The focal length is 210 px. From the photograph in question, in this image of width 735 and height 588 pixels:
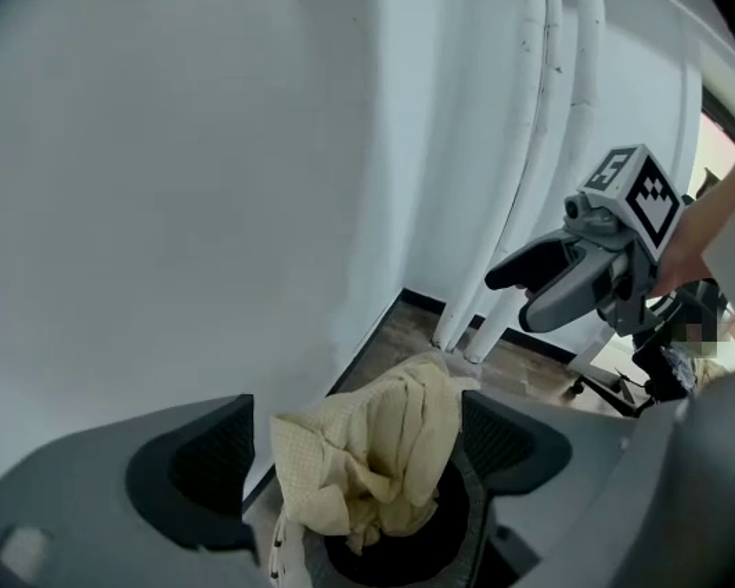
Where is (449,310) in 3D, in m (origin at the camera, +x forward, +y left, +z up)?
(0.775, -0.312, -0.063)

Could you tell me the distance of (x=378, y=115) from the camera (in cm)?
32.5

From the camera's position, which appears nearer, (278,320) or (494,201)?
(278,320)

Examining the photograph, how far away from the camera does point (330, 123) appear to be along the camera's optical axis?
0.232 meters

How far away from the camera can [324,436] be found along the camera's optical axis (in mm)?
208

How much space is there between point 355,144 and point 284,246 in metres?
0.212

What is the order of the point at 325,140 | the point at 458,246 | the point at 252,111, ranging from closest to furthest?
the point at 252,111, the point at 325,140, the point at 458,246

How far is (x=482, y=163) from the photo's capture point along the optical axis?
24.74 inches

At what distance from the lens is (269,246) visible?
8.78 inches

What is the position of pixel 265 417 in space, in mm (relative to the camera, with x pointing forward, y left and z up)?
(307, 175, -215)

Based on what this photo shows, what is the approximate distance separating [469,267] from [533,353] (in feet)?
2.278

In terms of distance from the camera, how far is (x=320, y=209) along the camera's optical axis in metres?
0.286

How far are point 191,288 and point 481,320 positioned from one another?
3.358 feet

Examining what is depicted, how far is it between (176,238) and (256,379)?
0.726 ft

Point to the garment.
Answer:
[374,451]

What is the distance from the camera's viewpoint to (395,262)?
0.754m

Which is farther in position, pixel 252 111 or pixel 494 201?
pixel 494 201

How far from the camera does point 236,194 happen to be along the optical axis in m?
0.161
